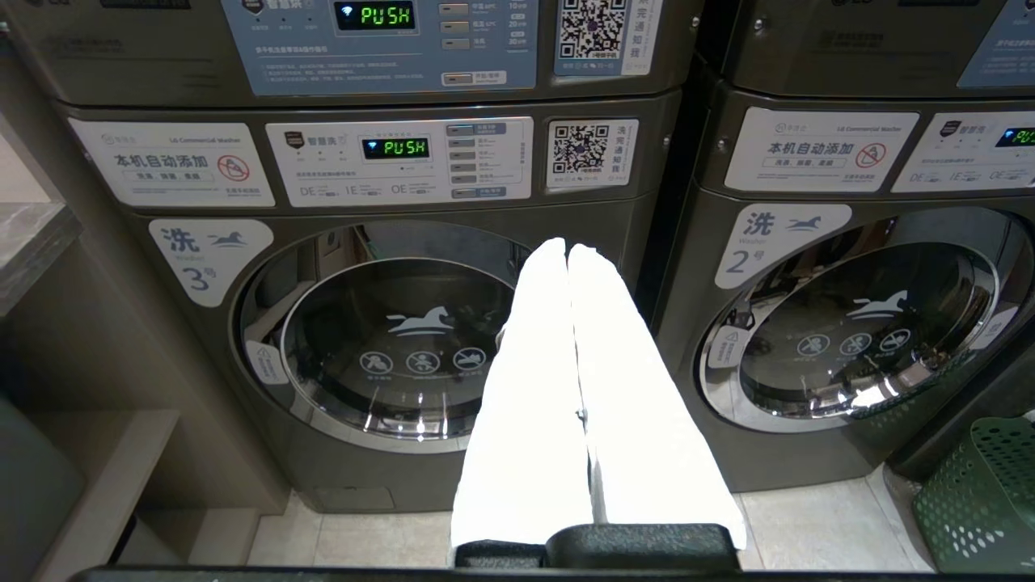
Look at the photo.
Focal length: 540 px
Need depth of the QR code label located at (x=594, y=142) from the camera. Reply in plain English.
I'd say 60.1 cm.
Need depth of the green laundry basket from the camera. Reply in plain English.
I'd say 104.8 cm.
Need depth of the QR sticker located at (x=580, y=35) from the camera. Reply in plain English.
I'd say 51.5 cm.
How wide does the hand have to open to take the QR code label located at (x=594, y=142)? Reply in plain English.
Something like 9.7 cm.
